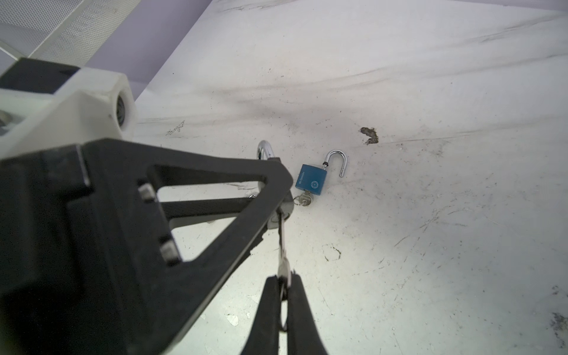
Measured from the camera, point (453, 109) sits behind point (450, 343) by 76 mm.
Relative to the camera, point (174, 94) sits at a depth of 456 mm.
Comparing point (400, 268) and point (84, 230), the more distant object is point (400, 268).
